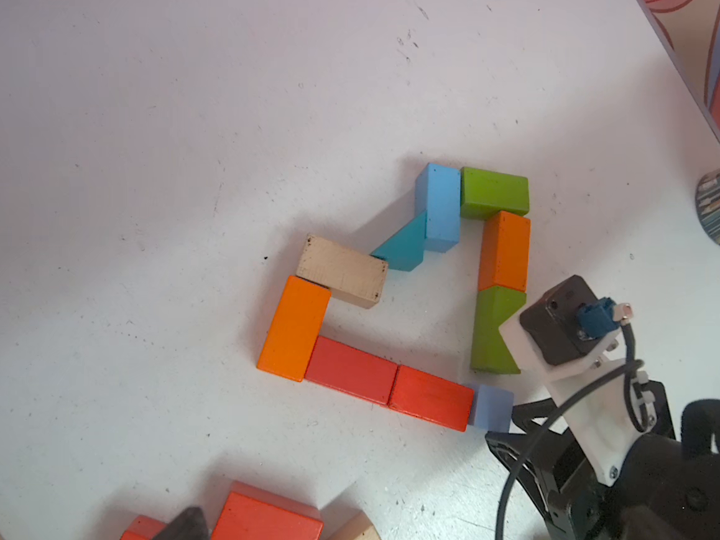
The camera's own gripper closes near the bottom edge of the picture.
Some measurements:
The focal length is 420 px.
I'm aiming for the orange brick at (295, 328): left or right from here? left
Is the robot's tool lined up with the plain wood brick at (342, 270), allowing 20 millimetres of error? Return a boolean. false
Along the approach direction, how far must the gripper still advance to reach the orange brick at (295, 328) in mm? 167 millimetres
Along the approach direction, how far is the plain wood brick at (342, 270) past the fingertips in mm? 199 millimetres
